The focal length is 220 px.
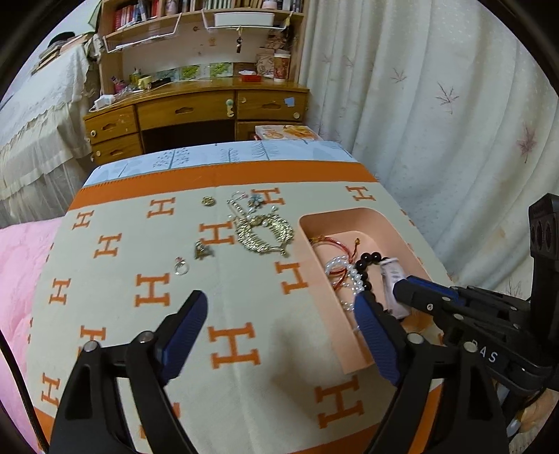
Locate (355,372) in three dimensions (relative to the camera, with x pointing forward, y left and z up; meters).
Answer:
(0.173, -0.077, -0.135)

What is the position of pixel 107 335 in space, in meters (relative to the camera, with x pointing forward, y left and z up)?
(0.165, 0.190, -0.109)

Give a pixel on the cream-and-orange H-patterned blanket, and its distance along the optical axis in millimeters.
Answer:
(245, 342), 189 millimeters

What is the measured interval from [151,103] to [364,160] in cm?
95.4

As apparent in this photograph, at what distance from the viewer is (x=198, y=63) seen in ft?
3.244

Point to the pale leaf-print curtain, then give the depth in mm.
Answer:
(437, 105), 277 mm

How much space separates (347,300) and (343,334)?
6.1cm

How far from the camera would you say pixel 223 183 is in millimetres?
355

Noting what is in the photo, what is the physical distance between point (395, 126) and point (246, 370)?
0.635m

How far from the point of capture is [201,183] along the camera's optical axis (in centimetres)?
35.1

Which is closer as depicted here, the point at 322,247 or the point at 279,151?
the point at 322,247

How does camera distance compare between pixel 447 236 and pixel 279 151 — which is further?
pixel 279 151

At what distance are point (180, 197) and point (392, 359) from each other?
13.70 inches

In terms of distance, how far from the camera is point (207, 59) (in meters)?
0.989

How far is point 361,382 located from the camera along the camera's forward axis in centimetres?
16.6

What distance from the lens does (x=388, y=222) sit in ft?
0.851

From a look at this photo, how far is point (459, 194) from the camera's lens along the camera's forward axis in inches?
13.06

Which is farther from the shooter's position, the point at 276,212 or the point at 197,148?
the point at 197,148

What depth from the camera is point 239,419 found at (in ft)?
0.450
